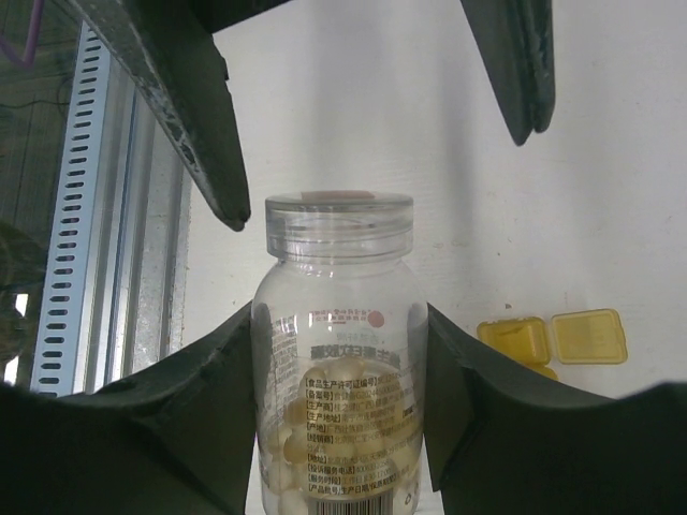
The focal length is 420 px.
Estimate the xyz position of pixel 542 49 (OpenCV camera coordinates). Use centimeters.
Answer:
(4.2, -4.4, 8.7)

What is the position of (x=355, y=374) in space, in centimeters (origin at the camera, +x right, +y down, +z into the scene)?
(0.3, 2.7, 10.0)

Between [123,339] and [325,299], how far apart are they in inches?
10.96

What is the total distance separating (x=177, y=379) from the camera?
80 mm

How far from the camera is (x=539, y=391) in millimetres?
72

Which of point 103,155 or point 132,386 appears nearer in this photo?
point 132,386

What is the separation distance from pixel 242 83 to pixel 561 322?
11.67 inches

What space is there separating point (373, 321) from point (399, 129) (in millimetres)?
240

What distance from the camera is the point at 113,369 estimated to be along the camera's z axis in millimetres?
315

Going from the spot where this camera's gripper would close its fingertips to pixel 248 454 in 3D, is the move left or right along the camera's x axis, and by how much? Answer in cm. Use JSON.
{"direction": "left", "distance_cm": 2.6}

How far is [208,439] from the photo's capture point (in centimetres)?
8.3

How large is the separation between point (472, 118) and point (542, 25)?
0.755 ft

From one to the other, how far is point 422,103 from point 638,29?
0.158 m

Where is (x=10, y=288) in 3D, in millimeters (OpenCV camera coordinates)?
(-282, 23, 348)

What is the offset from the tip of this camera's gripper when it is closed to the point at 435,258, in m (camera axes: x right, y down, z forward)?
(0.063, -0.019, 0.138)

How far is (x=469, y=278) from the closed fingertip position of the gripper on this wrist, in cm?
15.7

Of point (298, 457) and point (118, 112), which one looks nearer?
point (298, 457)

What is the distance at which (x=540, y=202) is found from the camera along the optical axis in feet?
0.927

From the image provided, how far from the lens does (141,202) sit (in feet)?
1.116

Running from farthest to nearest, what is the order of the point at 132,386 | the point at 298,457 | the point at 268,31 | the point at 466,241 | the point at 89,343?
the point at 268,31 > the point at 89,343 > the point at 466,241 > the point at 298,457 > the point at 132,386

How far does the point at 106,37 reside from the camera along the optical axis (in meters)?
0.092

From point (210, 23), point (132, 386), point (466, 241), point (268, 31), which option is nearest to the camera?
point (132, 386)

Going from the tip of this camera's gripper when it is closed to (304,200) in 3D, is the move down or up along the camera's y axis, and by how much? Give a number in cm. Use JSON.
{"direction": "up", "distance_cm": 3.3}

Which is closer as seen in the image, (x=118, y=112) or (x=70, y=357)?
(x=70, y=357)

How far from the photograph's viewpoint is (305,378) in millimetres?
101

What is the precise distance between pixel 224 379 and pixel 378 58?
0.988ft

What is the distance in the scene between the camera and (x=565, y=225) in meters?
0.277
